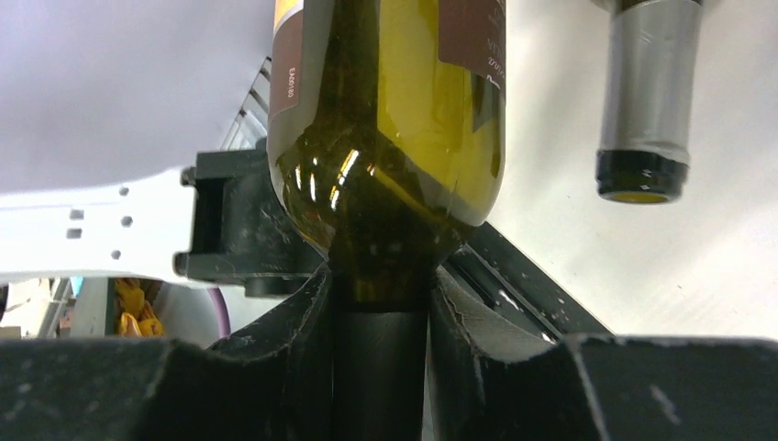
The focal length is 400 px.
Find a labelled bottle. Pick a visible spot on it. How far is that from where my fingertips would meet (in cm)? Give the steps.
Where the fingertips would meet: pixel (382, 266), depth ≈ 15.0 cm
Labelled bottle: pixel (655, 27), depth ≈ 14.1 cm
Forward = object depth - fingertip depth = 14.1 - 15.0 = -0.9 cm
Right of the fingertips ≈ 9.8 cm
Down from the fingertips ≈ -8.7 cm
Distance = √(forward² + right² + down²) = √((-0.9)² + 9.8² + (-8.7)²) = 13.1 cm
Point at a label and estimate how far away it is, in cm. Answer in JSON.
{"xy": [471, 18], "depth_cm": 10.4}
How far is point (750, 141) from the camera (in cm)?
18.7
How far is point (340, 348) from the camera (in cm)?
11.3
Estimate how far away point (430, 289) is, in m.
0.12
